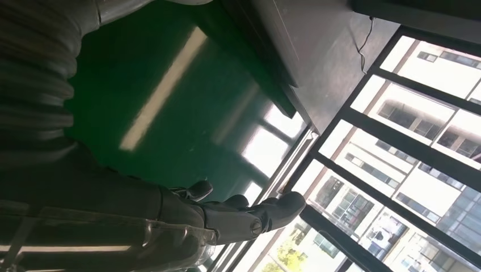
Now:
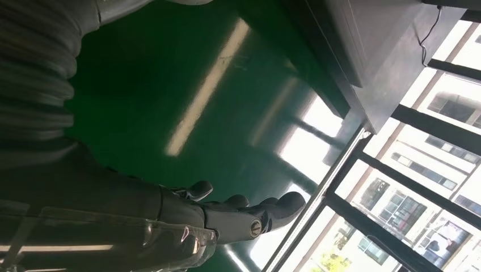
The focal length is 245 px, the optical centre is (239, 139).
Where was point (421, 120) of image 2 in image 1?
[370, 125]
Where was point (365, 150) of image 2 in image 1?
[320, 151]
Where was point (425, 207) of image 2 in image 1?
[373, 204]
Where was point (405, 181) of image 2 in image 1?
[355, 181]
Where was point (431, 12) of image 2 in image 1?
[366, 22]
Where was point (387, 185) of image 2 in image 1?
[342, 183]
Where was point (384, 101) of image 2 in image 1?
[326, 103]
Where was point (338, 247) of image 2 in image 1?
[296, 242]
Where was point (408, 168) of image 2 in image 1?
[360, 168]
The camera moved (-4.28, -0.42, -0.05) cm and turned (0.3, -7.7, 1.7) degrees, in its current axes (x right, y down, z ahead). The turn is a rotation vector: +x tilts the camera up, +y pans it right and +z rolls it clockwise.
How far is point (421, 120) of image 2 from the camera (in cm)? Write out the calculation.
Same point in image 1: (370, 125)
Lens distortion: small
Without the rotation = (370, 125) rotated by (-0.3, 7.7, -1.7) degrees = (415, 120)
Shift in x = 415 − 421 = -6 px, too small to triangulate
Estimated depth ≈ 179.7 cm
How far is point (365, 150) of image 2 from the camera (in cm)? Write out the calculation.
Same point in image 1: (320, 151)
Lens distortion: small
Without the rotation = (320, 151) rotated by (-0.3, 7.7, -1.7) degrees = (359, 150)
Shift in x = 359 − 365 = -6 px, too small to triangulate
Estimated depth ≈ 204.5 cm
